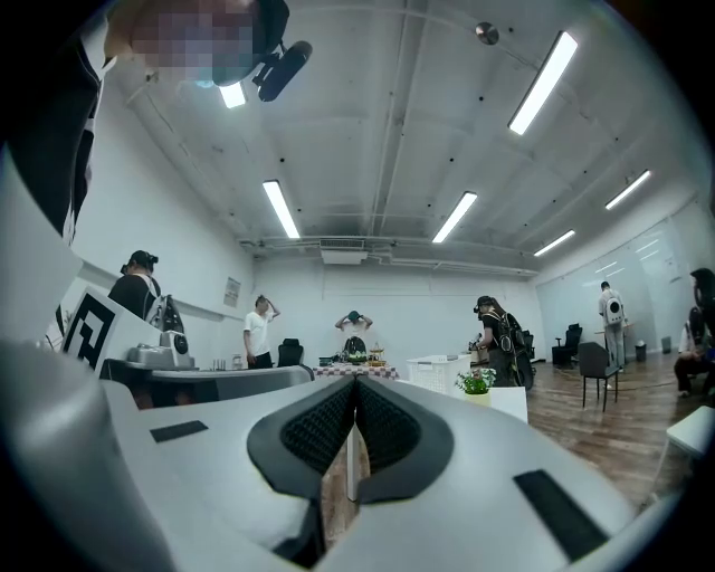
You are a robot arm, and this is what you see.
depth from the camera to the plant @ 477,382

About 0.568 metres from the camera.

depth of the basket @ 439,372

About 0.697 metres from the camera.

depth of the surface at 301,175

About 2.244 metres from the camera.

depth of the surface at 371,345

About 3.542 metres from the camera.

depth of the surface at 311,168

About 2.143 metres from the camera.

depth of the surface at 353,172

About 2.275 metres from the camera.

